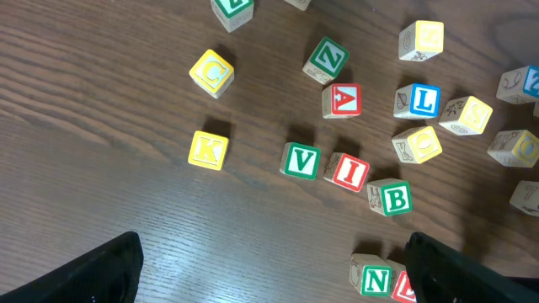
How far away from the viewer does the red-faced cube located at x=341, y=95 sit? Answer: 25.7 centimetres
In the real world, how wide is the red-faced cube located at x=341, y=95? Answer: 3.7 centimetres
